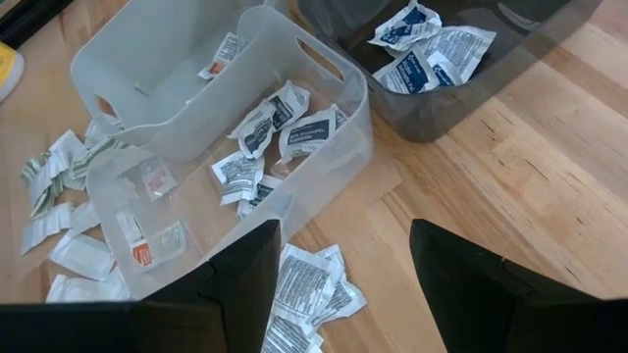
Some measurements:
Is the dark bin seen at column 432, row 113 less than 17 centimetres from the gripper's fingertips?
yes
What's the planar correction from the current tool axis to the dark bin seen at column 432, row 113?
6.1 centimetres to the right, 2.3 centimetres up
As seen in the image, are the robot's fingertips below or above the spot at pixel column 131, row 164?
below
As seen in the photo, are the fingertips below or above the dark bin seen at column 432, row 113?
below
